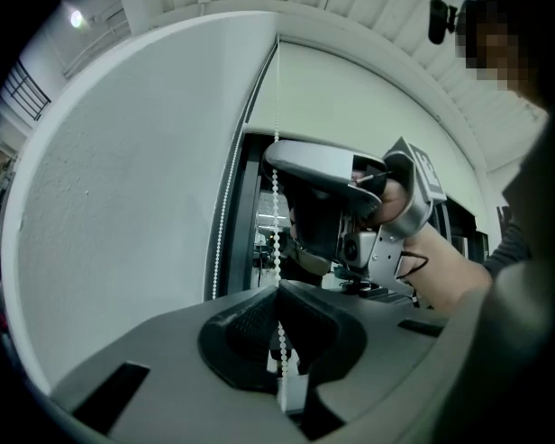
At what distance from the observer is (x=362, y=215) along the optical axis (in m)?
0.122

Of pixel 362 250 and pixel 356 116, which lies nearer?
pixel 362 250

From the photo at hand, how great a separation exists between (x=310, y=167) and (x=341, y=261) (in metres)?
0.096

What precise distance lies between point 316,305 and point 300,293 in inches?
0.67

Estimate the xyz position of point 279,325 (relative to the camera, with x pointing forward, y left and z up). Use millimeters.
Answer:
(97, -2, -86)

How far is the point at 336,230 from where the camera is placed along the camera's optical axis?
0.441ft

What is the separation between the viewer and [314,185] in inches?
4.48

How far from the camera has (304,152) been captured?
0.103 metres

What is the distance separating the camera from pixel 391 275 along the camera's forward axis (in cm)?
9.5

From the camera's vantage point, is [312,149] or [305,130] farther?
[305,130]

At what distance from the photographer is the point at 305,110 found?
0.297 meters

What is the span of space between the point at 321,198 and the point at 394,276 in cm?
10.1

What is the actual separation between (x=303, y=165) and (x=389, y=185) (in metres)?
0.080

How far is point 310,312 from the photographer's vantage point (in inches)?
2.73

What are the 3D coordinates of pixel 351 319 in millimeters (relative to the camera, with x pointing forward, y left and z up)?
(51, -34, -45)

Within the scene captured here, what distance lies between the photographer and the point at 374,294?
353 mm

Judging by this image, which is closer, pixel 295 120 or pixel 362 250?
pixel 362 250
